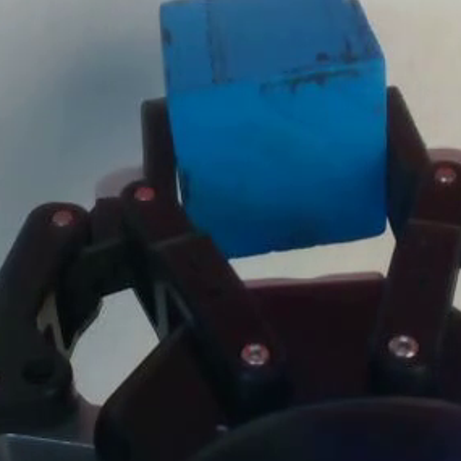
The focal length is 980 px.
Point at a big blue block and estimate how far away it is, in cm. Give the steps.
Pixel: (304, 139)
Endpoints: (174, 134), (383, 101)
Apparent size = sqrt((383 - 174)^2 + (134 - 101)^2) = 212 px
True size ≈ 4.1 cm
Depth = focal length * true size / apparent size = 980 * 4.1 / 212 = 19.0 cm
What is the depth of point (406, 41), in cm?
34.0
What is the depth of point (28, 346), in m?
0.157
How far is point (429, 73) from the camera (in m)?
0.346
